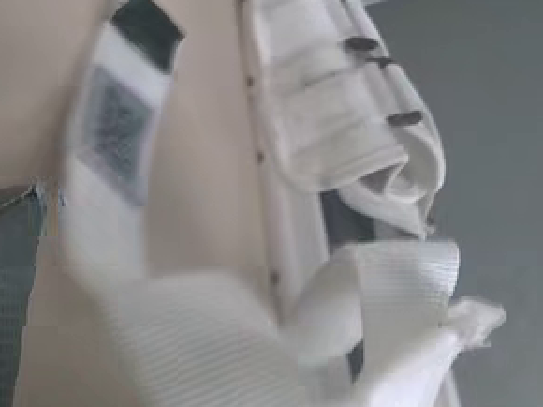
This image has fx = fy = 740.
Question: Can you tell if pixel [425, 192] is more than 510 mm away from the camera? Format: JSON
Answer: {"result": false}

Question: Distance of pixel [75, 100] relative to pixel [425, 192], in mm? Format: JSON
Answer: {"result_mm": 211}

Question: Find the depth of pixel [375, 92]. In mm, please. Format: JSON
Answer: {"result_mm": 307}

